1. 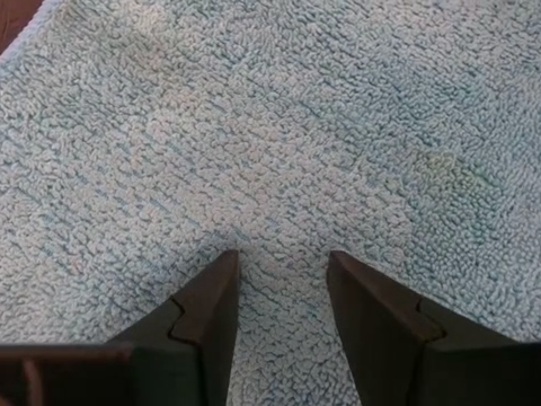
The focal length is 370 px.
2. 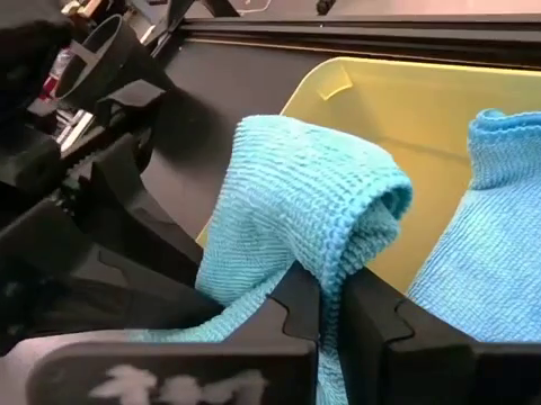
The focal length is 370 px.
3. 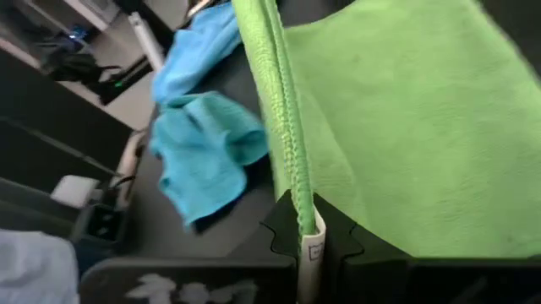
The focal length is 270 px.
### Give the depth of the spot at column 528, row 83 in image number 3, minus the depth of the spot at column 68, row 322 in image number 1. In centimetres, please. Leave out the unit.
7

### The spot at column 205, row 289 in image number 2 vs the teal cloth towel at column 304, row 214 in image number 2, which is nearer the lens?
teal cloth towel at column 304, row 214 in image number 2

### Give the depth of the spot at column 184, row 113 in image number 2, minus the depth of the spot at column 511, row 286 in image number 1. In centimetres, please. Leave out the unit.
30

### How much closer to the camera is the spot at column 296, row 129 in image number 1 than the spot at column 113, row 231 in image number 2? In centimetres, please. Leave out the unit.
4

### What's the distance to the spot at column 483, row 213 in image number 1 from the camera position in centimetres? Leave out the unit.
13

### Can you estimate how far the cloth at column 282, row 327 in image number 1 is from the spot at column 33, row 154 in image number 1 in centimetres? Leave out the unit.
9

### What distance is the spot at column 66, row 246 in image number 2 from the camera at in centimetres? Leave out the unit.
14

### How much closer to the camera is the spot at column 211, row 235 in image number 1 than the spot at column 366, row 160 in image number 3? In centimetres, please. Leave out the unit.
9

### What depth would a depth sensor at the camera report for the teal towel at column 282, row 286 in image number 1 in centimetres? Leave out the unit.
11

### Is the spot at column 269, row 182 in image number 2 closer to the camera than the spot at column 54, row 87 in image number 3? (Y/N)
Y.

